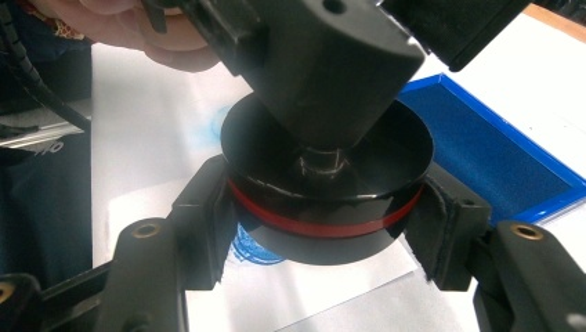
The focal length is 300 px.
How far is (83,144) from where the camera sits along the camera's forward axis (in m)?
0.261

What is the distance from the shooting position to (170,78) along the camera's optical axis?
0.862 ft

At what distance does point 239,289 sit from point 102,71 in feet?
0.776

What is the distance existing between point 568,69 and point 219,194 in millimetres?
375

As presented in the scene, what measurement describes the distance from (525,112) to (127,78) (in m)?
0.340

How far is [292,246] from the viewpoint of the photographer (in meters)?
0.077

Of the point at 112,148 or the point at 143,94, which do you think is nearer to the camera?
the point at 112,148

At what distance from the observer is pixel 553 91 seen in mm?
268

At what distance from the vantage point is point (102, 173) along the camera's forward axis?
19.3cm

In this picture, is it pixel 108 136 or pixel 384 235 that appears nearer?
pixel 384 235

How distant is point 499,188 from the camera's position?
6.97 inches

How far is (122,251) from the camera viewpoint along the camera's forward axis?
6.2 centimetres

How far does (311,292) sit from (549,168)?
0.553ft

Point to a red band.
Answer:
(326,228)

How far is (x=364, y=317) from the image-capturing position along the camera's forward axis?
0.142 metres

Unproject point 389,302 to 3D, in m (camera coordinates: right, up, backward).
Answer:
(0.048, -0.067, -0.147)

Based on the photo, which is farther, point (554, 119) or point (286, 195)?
point (554, 119)

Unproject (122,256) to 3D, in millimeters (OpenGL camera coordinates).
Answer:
(-35, -18, -61)
